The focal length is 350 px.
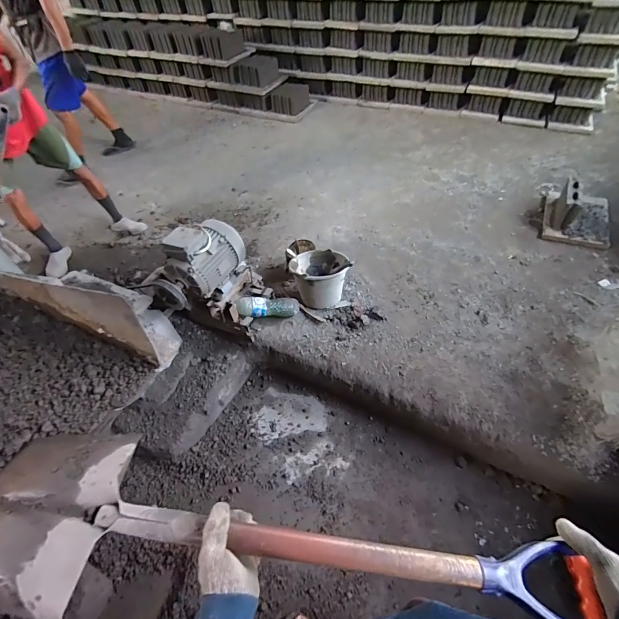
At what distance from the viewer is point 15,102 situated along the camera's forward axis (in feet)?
4.063

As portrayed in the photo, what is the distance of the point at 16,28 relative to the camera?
1745 mm

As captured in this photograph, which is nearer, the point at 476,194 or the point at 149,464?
the point at 149,464

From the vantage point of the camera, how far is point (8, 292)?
0.702 meters

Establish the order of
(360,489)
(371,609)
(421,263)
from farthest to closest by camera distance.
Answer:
1. (421,263)
2. (360,489)
3. (371,609)

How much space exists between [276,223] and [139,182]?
981 mm

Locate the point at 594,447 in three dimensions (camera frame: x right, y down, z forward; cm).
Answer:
(88.0, 42.5, 106.7)

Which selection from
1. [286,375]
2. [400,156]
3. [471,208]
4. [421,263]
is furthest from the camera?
[400,156]

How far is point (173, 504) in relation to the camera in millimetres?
1219

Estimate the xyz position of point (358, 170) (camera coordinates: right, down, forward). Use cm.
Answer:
(30.7, -87.6, 216.9)

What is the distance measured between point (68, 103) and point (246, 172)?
1.068 m

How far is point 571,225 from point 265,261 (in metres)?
1.528

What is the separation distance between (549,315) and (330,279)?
3.072ft

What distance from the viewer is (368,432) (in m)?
1.359

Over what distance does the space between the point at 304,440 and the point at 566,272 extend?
1388mm

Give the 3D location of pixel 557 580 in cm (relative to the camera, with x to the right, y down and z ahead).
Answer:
(36.3, 39.8, 50.6)

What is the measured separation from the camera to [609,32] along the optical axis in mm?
1884

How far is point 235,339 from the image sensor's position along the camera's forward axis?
150.8 centimetres

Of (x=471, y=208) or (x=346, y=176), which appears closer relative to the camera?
(x=471, y=208)

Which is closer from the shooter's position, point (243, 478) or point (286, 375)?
point (243, 478)

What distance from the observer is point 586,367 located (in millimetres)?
1236

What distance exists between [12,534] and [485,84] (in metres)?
3.000

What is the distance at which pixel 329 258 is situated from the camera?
62.92 inches
